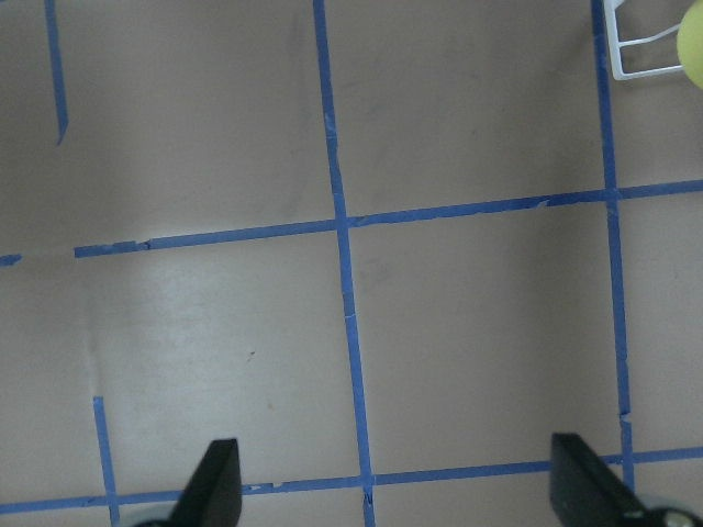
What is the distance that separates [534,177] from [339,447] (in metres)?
0.302

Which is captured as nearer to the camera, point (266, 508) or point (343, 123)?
point (343, 123)

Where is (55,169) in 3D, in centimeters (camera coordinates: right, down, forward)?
(-27.5, -8.7, 46.9)

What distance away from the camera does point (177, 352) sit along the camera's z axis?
0.477 metres

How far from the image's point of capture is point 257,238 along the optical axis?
0.465 m

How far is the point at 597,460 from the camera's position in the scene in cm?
12.6

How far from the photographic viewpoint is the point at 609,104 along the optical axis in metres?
0.441

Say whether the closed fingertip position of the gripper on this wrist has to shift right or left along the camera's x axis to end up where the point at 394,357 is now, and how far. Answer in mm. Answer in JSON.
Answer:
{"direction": "right", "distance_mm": 26}

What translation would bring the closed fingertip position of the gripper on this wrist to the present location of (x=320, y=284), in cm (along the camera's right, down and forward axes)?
(-4.2, -3.8, 30.5)

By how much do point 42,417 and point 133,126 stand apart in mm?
291

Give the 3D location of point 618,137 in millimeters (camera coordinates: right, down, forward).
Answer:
(230, -109, 442)

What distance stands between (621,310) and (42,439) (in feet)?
1.818

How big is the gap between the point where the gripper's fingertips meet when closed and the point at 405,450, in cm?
33.6

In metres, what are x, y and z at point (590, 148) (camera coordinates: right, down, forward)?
(0.206, -0.100, 0.444)

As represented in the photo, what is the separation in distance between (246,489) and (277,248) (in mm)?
231

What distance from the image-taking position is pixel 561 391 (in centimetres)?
46.2

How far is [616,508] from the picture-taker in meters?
0.109

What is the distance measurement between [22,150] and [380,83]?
13.16 inches

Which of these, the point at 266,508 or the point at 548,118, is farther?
the point at 266,508

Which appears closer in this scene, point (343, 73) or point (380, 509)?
point (343, 73)

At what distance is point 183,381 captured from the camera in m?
0.479

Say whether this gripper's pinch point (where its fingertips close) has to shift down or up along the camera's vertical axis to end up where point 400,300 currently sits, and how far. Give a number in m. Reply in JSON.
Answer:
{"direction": "up", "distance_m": 0.024}

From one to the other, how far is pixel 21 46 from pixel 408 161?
1.205ft

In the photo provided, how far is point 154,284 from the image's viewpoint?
1.552 ft

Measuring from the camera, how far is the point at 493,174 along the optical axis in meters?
0.450
